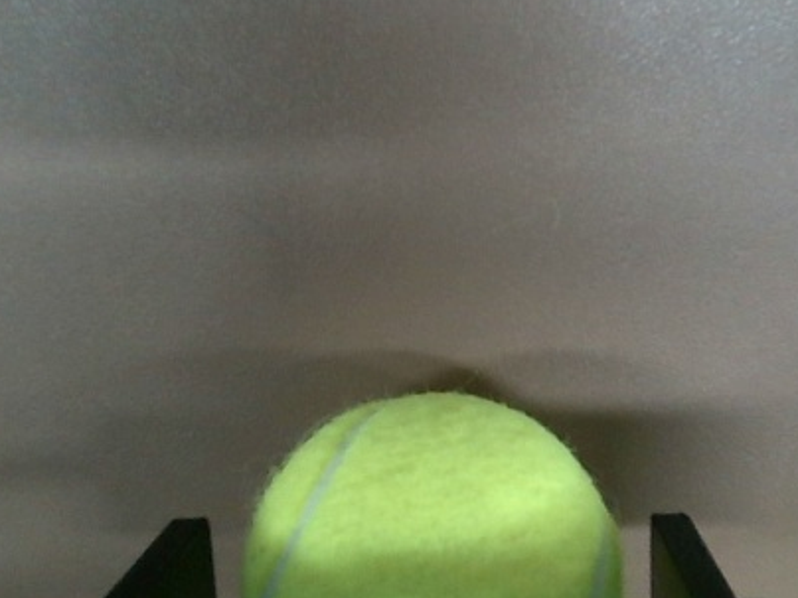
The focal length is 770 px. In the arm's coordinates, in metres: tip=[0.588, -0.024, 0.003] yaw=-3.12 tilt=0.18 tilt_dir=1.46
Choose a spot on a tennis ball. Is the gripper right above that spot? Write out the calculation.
Tennis ball: at (433, 559)
Spot straight below the gripper: (434, 517)
Gap right in the image ≈ 0.004 m
Gap up in the image ≈ 0.028 m (as if seen from straight overhead; perspective puts the point's pixel below the landing spot)
Image right, in the arm's axes = (cos(yaw), sin(yaw)) = (cos(-3.12), sin(-3.12)) = (-1.000, -0.022)
Image up, in the arm's axes = (-sin(yaw), cos(yaw)) = (0.022, -1.000)
Move = gap right × image right + gap up × image up = 0.004 × (-1.000, -0.022) + 0.028 × (0.022, -1.000) = (-0.003, -0.028) m
Goal = tip + move = (0.588, -0.024) + (-0.003, -0.028) = (0.585, -0.052) m
Length of the move = √((-0.003)² + (-0.028)²) = 0.028 m
Lined up (within 0.02 m)? 0.028 ≥ 0.02, so no
